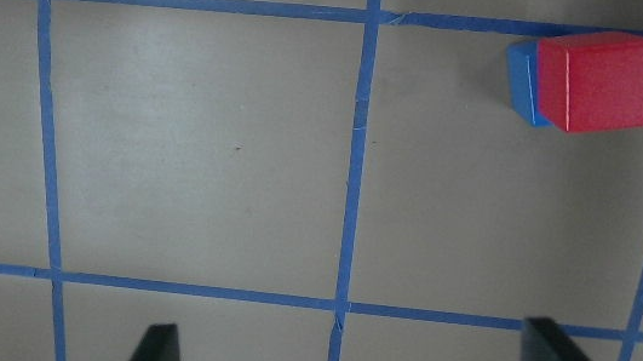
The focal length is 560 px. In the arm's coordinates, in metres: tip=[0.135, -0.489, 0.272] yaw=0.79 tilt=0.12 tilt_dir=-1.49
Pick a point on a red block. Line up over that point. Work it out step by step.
Red block: pixel (597, 76)
Where the gripper would land: (349, 133)
Error right in the image ≈ 0.137 m
Error up in the image ≈ 0.052 m
Image right, in the arm's axes = (cos(yaw), sin(yaw)) = (cos(0.79), sin(0.79)) = (0.704, 0.710)
Image up, in the arm's axes = (-sin(yaw), cos(yaw)) = (-0.710, 0.704)
Move = error right × image right + error up × image up = 0.137 × (0.704, 0.710) + 0.052 × (-0.710, 0.704) = (0.060, 0.134) m
New position = tip + move = (0.135, -0.489) + (0.060, 0.134) = (0.195, -0.355) m
Length of the move = √(0.060² + 0.134²) = 0.147 m
Lined up to begin with (within 0.02 m)? 0.147 ≥ 0.02, so no
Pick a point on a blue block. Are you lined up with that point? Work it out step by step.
Blue block: pixel (522, 55)
Where the gripper would land: (349, 133)
Error right in the image ≈ 0.113 m
Error up in the image ≈ 0.060 m
Image right, in the arm's axes = (cos(yaw), sin(yaw)) = (cos(0.79), sin(0.79)) = (0.704, 0.710)
Image up, in the arm's axes = (-sin(yaw), cos(yaw)) = (-0.710, 0.704)
Move = error right × image right + error up × image up = 0.113 × (0.704, 0.710) + 0.060 × (-0.710, 0.704) = (0.037, 0.122) m
New position = tip + move = (0.135, -0.489) + (0.037, 0.122) = (0.172, -0.367) m
Length of the move = √(0.037² + 0.122²) = 0.127 m
Lined up (within 0.02 m)? 0.127 ≥ 0.02, so no
